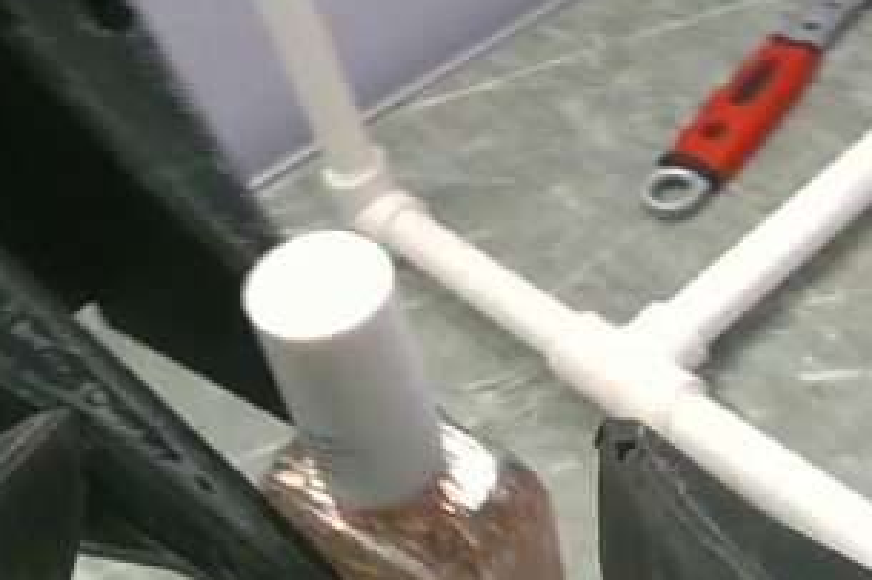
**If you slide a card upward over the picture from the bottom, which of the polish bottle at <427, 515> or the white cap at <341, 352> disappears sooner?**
the polish bottle

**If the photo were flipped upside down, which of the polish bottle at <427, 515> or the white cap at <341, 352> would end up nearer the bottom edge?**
the white cap

